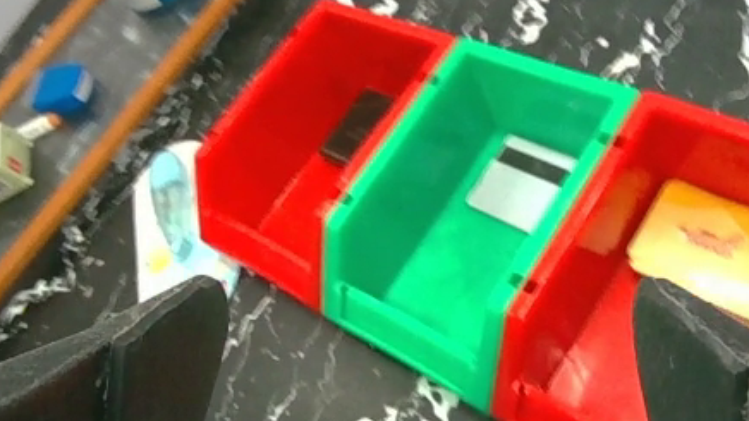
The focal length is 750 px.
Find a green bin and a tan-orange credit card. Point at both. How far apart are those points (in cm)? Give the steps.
Green bin: at (449, 213), depth ≈ 48.0 cm
Tan-orange credit card: at (727, 250), depth ≈ 39.8 cm
Difference across the image ≈ 15.2 cm
Depth difference = 48.0 - 39.8 = 8.2 cm
Distance = √(difference across the image² + depth difference²) = √(15.2² + 8.2²) = 17.3 cm
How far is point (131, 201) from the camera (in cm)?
58.2
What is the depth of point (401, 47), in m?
0.477
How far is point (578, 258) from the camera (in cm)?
37.4
